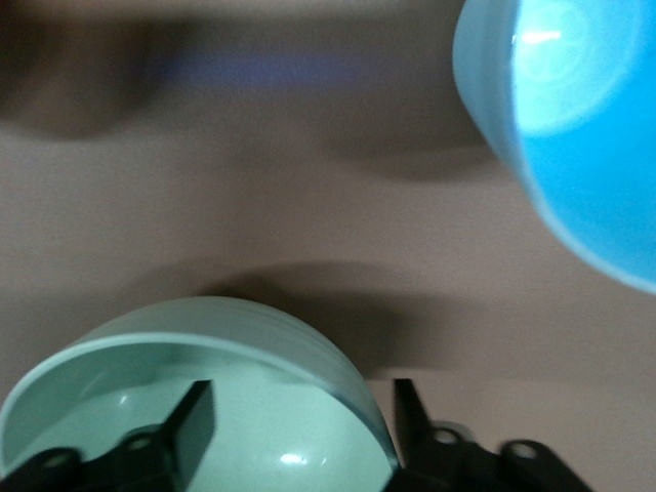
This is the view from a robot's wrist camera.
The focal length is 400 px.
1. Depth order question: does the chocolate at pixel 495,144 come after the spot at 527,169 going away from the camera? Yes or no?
No chocolate visible
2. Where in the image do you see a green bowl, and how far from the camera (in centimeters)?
256,380, 18.9 centimetres
